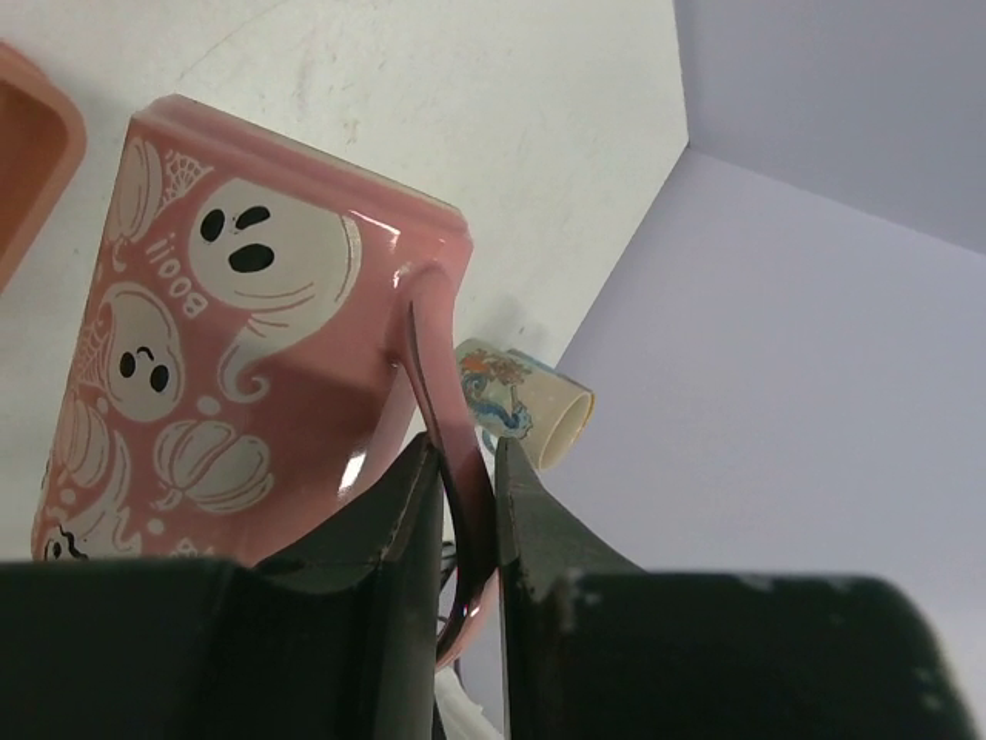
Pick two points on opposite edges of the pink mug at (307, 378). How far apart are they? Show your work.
Real size ≈ 9.0 cm
Edge pixels: (83, 321), (470, 421)
Apparent size = √((470 − 83)² + (421 − 321)²) = 400 px
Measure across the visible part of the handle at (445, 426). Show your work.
Real size ≈ 7.8 cm
Edge pixels: (426, 271), (472, 633)
Apparent size = √((472 − 426)² + (633 − 271)²) = 365 px
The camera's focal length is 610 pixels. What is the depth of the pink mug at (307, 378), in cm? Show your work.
Distance from the camera = focal length × real size / apparent size = 610 × 9.0 / 400 = 13.7 cm
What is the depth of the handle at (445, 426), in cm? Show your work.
Distance from the camera = focal length × real size / apparent size = 610 × 7.8 / 365 = 13.0 cm
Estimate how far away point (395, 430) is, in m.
0.147
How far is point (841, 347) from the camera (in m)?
0.820
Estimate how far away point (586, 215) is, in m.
0.731
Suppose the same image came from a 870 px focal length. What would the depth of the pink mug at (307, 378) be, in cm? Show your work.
Distance from the camera = focal length × real size / apparent size = 870 × 9.0 / 400 = 19.6 cm
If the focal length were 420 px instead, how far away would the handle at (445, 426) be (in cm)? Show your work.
Distance from the camera = focal length × real size / apparent size = 420 × 7.8 / 365 = 9.0 cm
